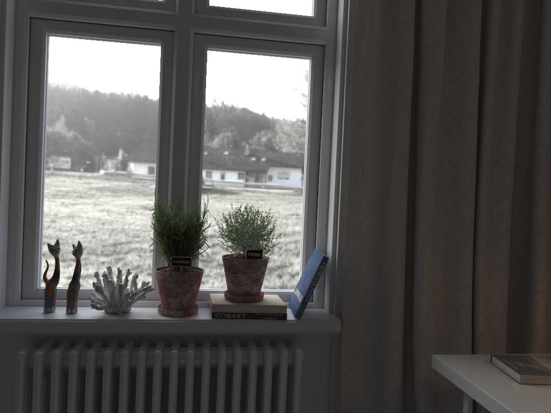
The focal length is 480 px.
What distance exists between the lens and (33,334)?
1.44 m

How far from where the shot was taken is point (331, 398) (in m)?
1.61

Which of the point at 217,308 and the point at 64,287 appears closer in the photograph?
the point at 217,308

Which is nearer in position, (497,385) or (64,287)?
(497,385)

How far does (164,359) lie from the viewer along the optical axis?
145cm

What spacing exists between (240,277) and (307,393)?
0.48 meters

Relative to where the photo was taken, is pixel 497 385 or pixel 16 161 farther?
pixel 16 161

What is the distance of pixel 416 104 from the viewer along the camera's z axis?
5.15 ft

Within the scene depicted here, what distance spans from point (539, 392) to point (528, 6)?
125 cm

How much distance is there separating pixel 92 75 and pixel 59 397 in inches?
39.8

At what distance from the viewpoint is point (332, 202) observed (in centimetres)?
163

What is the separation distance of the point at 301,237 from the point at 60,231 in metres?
0.82

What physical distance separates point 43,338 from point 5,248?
1.01 feet

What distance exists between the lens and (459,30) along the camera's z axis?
1543 mm

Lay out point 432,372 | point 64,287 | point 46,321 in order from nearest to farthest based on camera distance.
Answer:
point 46,321 < point 432,372 < point 64,287

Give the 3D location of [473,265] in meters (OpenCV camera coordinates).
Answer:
(0.64, 0.20, 1.55)

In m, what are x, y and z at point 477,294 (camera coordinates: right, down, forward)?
(0.65, 0.29, 1.53)

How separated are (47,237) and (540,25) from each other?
71.1 inches

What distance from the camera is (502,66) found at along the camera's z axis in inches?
62.7

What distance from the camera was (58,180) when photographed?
159cm

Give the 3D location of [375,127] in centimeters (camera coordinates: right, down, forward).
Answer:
(32, -25, 153)

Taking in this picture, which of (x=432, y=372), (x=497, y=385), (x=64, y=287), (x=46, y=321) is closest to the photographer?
(x=497, y=385)

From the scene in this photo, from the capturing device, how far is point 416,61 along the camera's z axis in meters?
1.57
